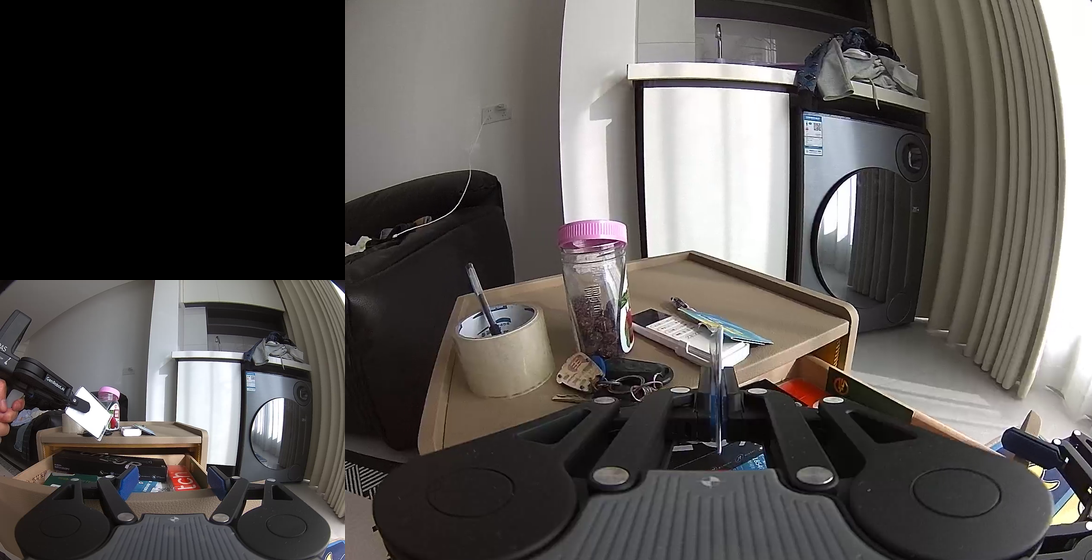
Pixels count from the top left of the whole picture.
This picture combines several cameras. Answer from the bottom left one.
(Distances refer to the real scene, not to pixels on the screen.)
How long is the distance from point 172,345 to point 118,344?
1045mm

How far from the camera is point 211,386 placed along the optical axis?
1078 millimetres

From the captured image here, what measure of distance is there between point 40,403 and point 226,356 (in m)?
2.661

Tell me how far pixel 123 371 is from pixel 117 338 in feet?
1.715

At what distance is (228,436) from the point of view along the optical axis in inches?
43.13

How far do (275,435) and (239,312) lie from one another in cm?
139.2

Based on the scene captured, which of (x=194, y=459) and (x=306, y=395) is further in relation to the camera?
(x=306, y=395)

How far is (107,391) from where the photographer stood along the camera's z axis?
0.411 metres

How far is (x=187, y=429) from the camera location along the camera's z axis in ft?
1.637

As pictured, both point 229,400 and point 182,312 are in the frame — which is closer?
point 229,400

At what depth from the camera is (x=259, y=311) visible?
1.193 m

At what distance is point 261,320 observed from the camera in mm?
1334

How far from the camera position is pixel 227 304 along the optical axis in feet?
3.989

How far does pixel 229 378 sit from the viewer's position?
103.9 cm

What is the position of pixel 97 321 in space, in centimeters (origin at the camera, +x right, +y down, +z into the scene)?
(-116.5, -174.2, 184.7)

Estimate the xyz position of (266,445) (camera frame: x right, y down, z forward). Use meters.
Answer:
(0.655, 0.085, 0.987)

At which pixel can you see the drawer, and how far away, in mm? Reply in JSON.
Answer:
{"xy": [172, 504], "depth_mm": 122}

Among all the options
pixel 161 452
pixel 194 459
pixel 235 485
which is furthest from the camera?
pixel 161 452
